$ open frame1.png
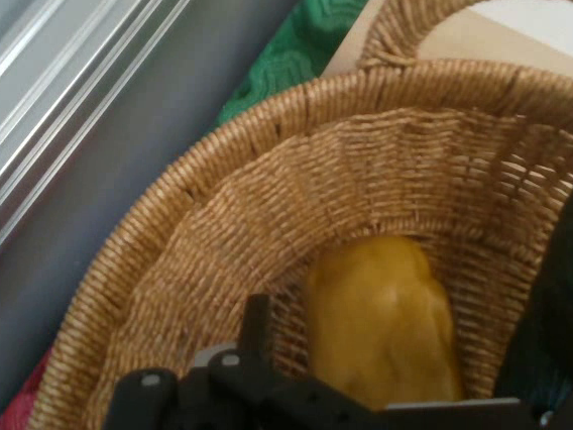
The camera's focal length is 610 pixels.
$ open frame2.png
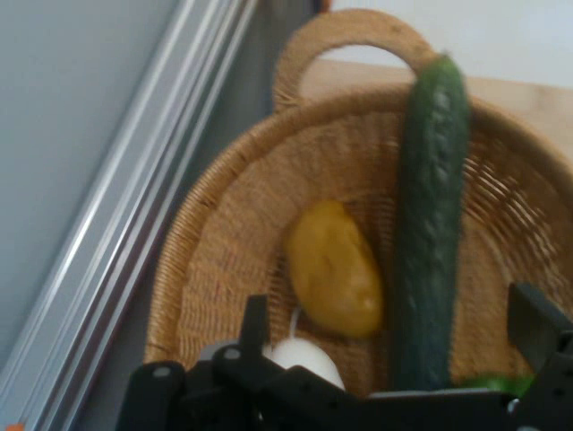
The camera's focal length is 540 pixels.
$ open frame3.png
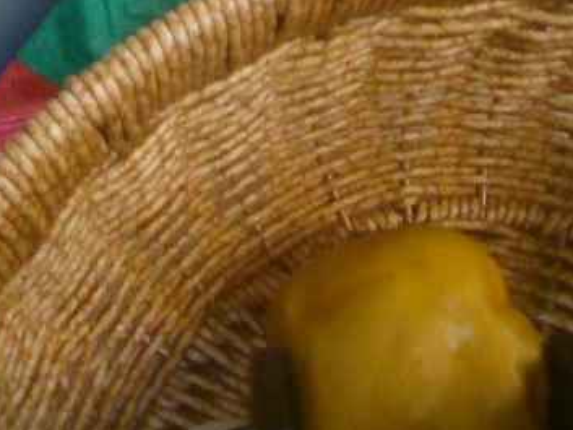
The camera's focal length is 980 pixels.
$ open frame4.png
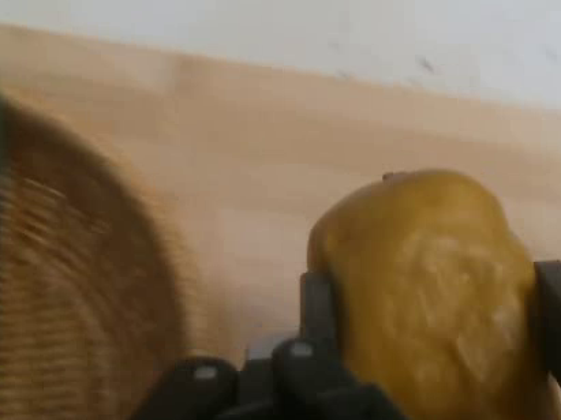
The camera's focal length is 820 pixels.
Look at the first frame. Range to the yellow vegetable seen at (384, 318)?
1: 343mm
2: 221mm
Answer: 2
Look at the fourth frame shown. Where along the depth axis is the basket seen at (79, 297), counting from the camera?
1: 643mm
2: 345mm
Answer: 2
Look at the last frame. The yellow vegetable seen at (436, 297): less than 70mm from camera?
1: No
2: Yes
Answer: 1
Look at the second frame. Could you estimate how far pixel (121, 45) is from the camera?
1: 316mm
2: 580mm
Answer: 2
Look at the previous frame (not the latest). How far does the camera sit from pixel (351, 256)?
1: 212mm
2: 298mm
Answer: 1
